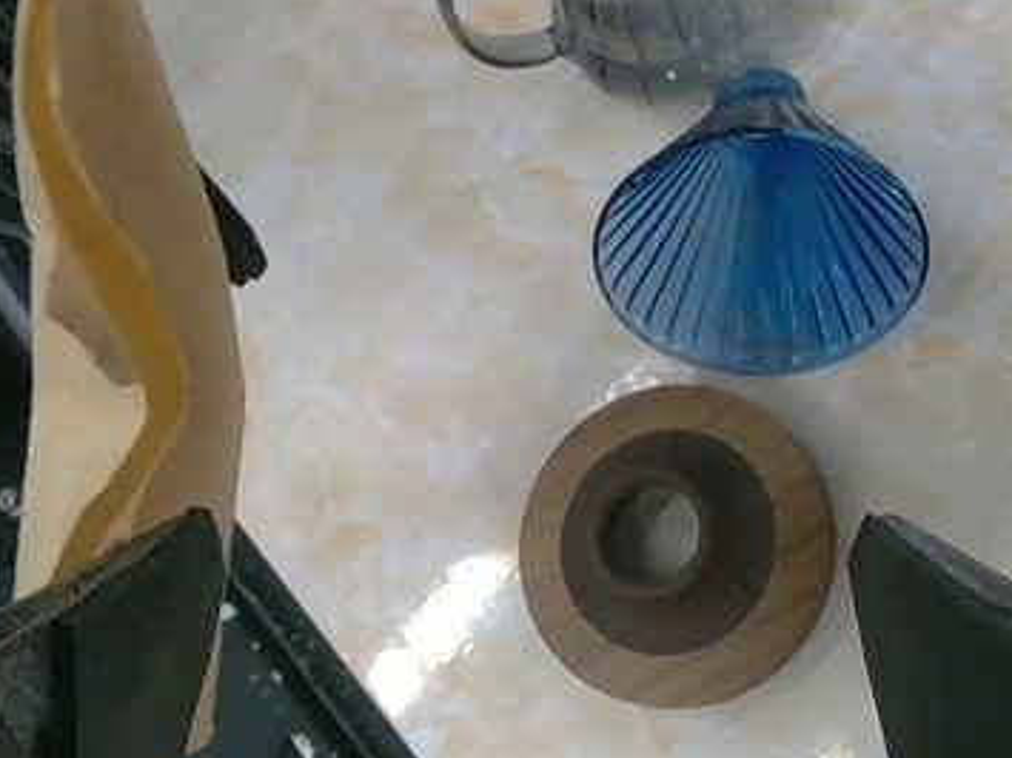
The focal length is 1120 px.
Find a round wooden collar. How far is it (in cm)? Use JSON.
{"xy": [708, 634], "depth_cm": 32.8}
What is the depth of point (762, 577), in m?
0.327
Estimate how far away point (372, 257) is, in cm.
44.4
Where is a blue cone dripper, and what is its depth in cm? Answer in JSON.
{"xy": [765, 249], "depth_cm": 34.5}
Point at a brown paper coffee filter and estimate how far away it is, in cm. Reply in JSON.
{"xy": [138, 357], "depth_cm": 13.1}
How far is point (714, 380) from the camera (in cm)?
36.7
